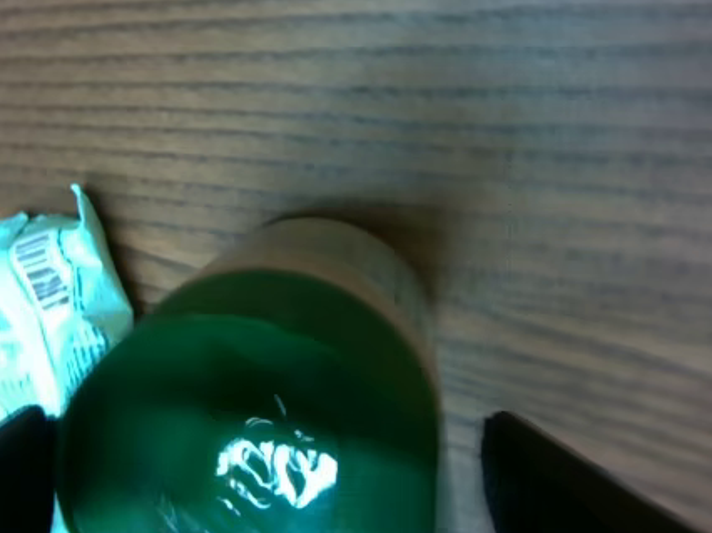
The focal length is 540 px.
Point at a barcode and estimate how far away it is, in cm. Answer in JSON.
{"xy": [32, 248], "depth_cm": 16.4}
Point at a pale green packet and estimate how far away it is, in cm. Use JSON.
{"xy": [14, 298], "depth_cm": 17.0}
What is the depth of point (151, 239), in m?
0.176
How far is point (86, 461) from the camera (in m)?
0.087
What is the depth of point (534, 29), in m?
0.136
